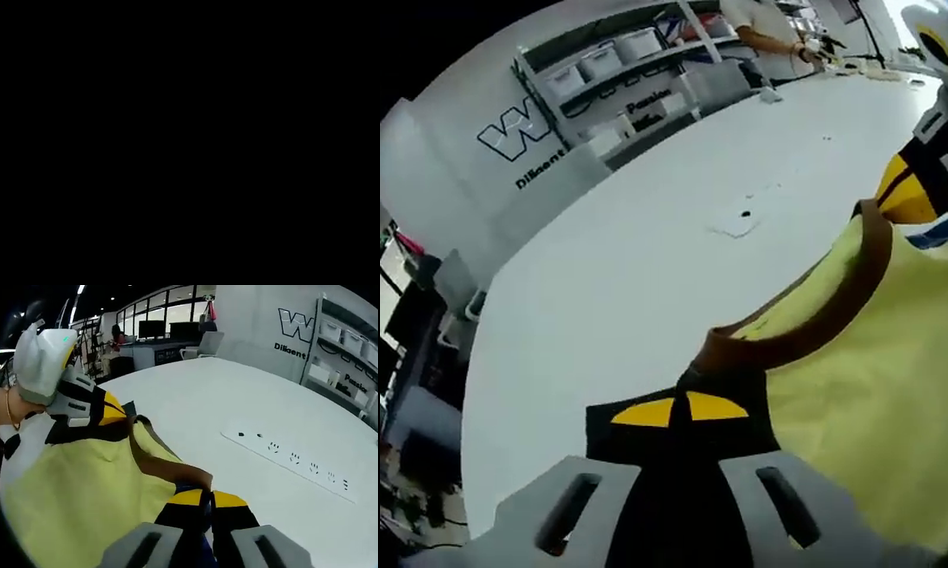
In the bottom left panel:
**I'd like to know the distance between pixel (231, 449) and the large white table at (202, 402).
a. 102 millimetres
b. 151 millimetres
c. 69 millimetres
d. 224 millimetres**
b.

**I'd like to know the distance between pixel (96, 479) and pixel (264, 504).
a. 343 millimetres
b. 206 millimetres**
b.

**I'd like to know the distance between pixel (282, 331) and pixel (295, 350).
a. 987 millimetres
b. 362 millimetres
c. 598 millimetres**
b.

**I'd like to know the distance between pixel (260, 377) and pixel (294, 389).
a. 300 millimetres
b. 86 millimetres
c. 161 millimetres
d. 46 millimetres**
c.

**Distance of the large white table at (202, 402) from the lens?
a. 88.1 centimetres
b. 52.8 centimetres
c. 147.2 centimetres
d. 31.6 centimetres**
d.

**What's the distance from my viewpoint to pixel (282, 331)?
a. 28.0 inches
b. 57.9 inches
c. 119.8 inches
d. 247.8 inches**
b.

